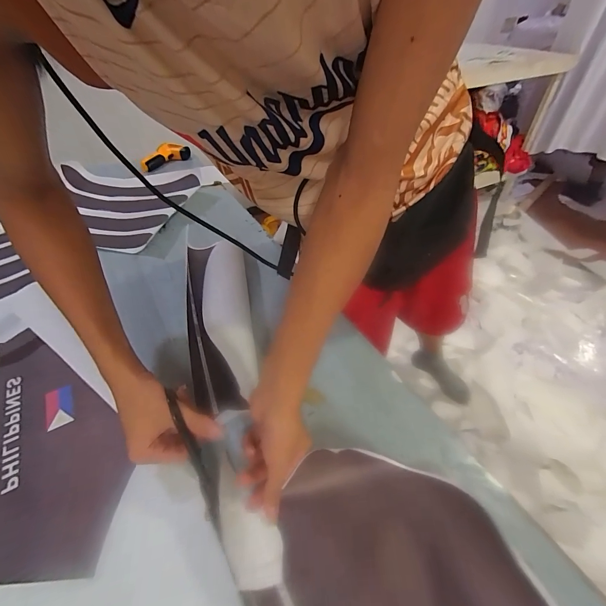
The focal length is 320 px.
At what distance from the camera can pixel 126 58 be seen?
8.15 inches

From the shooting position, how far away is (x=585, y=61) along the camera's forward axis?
1.881m

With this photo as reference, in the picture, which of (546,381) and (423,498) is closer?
(423,498)

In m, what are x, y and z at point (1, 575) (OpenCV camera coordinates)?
(-0.290, 0.262, 0.311)

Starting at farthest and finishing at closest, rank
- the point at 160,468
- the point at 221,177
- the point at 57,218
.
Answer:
the point at 221,177, the point at 160,468, the point at 57,218

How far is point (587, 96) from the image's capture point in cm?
190.2

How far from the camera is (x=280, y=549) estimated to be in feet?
1.060

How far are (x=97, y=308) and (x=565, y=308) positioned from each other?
75.12 inches

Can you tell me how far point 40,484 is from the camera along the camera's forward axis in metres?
0.373

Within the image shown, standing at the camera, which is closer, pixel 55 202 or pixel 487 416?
pixel 55 202

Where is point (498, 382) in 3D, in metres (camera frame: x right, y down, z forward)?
(0.762, 0.309, 1.256)

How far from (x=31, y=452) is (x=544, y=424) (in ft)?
4.523

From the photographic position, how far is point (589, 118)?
1907mm

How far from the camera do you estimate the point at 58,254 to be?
1.107 ft

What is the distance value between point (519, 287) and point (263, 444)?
1.791m

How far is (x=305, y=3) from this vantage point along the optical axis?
0.195 m

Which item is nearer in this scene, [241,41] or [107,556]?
[241,41]

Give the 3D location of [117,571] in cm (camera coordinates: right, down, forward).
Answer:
(-18.1, 26.0, 31.4)

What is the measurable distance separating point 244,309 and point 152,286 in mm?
227

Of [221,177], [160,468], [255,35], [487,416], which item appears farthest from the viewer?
[487,416]

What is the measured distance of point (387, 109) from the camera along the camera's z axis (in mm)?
232

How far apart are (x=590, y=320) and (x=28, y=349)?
6.424 ft

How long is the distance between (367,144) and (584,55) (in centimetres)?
260.6
